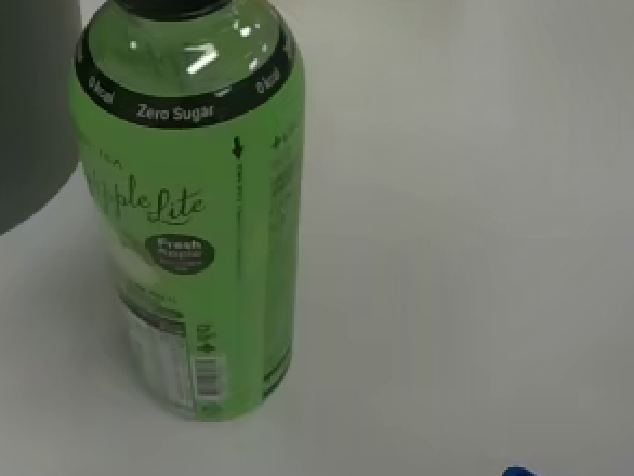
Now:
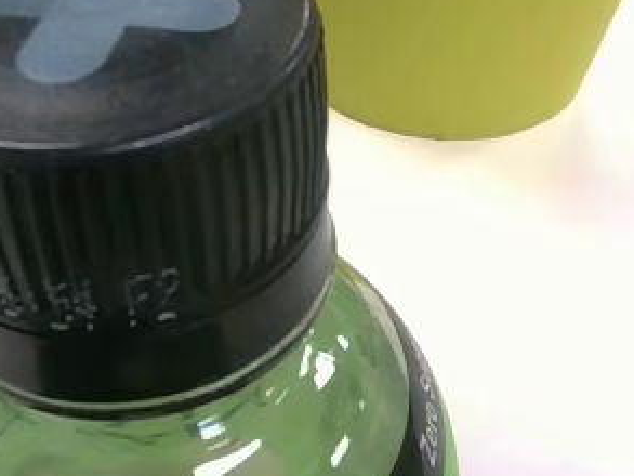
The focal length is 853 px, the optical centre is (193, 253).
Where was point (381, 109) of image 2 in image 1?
out of view
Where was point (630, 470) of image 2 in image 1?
[482, 181]
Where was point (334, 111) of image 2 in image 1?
out of view
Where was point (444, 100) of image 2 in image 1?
out of view
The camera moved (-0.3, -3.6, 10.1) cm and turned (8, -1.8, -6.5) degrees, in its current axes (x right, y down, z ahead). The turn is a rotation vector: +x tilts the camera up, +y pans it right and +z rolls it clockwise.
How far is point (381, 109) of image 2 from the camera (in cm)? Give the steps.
In image 1: out of view, so can't triangulate
Depth by eye: about 40.8 cm
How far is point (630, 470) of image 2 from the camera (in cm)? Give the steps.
In image 1: (482, 181)
Lens distortion: small
Corrected for the turn = (482, 181) rotated by (-8, 1.8, 6.5) degrees = (512, 335)
Disparity in y = 335 - 470 = -135 px
Pixels from centre = 335 - 253 = 82 px
Depth = (focal length * move down - pixels from centre * move ahead) / disparity = (853 * (-3.6) - 82 * 10.1) / (-135) = (-3070.8 - 828.2) / (-135) = -3899 / (-135) = 28.9 cm
